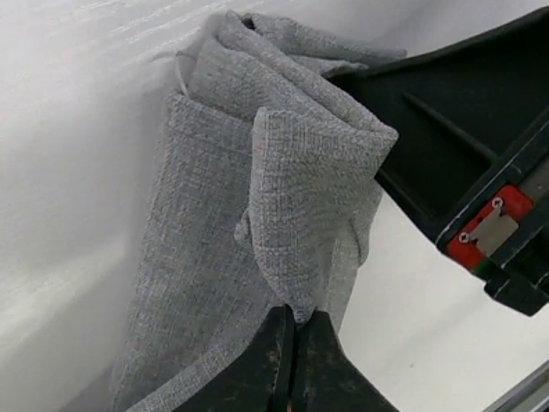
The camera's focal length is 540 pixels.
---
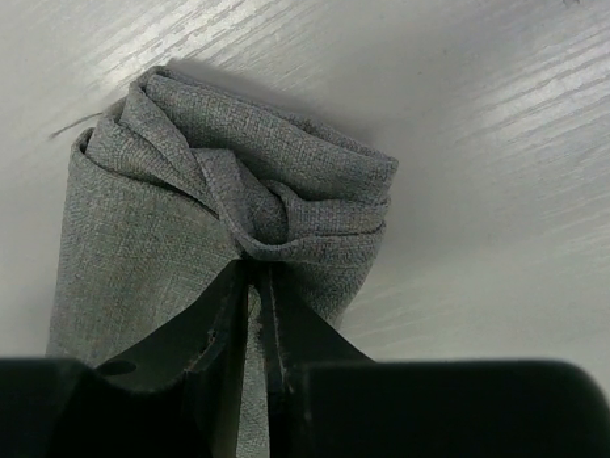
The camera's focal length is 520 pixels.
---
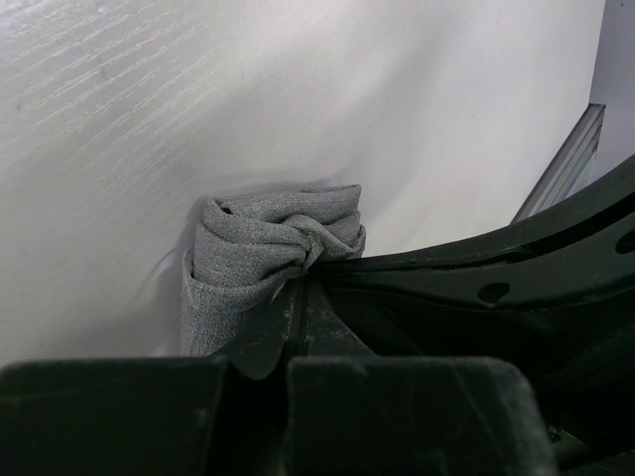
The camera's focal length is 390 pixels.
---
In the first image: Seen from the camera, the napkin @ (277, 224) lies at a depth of 128 millimeters.
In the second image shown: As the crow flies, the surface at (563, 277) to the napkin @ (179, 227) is 110 millimeters.
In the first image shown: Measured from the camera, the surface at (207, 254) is 181 millimeters away.
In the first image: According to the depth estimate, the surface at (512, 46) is 138 millimeters from the camera.
